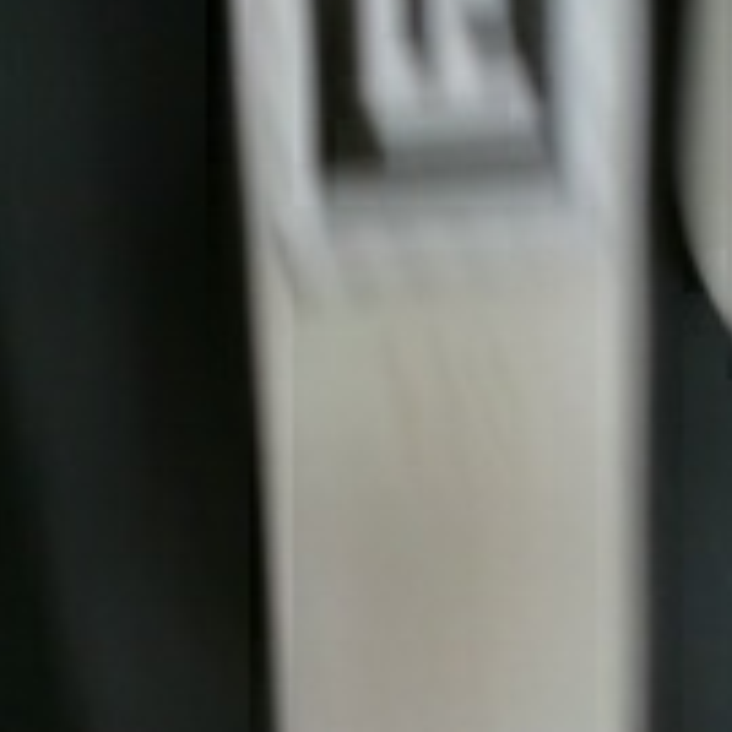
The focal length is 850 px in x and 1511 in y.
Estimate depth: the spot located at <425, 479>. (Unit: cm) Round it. 7
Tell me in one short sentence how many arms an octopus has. An octopus has eight arms.
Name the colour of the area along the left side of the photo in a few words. Very dark, nearly black
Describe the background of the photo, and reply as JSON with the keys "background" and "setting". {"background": "dark and blurry, with no clear detail", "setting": "unclear"}
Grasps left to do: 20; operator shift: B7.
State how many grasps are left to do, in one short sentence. There are 20 grasps left to do.
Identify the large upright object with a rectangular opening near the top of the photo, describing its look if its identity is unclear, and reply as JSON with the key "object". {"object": "blurry pale bar-like piece, exact identity unclear"}
